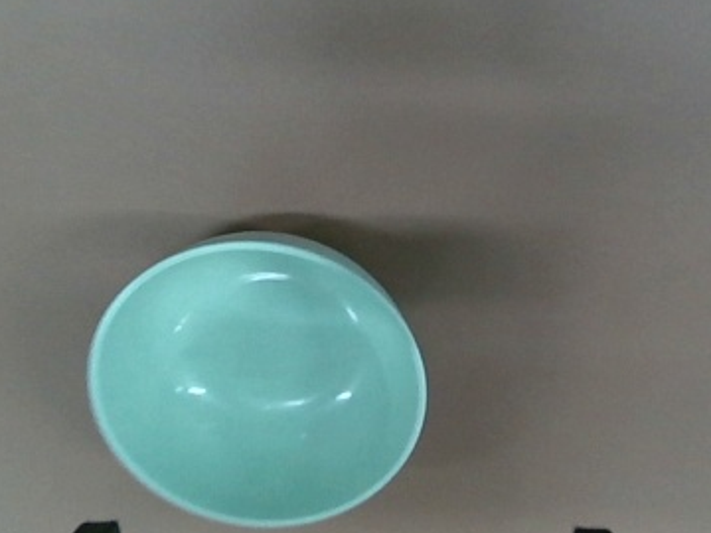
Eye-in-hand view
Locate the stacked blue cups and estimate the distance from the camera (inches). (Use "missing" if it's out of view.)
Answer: missing
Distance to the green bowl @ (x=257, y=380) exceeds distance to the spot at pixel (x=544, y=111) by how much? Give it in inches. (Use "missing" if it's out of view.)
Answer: By about 2 in.
